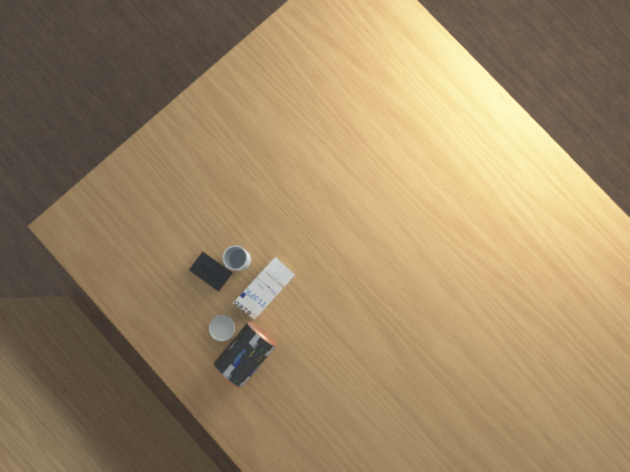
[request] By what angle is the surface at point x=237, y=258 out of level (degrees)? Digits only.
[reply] 1
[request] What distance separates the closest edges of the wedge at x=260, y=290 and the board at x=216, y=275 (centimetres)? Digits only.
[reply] 4.1
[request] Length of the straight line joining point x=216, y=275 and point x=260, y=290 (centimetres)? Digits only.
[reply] 10.1
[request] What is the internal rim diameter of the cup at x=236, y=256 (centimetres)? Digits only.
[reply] 4.3
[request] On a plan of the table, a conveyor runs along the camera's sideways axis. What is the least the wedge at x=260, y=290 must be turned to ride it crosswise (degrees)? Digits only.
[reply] 39
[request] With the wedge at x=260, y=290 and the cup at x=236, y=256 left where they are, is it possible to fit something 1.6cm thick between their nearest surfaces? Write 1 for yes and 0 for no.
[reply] 1
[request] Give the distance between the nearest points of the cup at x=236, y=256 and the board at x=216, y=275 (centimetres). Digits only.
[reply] 0.7
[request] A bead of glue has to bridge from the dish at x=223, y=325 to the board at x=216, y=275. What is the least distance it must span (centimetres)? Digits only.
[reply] 4.7
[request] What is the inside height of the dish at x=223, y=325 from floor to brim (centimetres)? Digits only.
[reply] 0.7
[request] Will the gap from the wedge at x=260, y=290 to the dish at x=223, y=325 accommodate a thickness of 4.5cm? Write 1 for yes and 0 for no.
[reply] 0
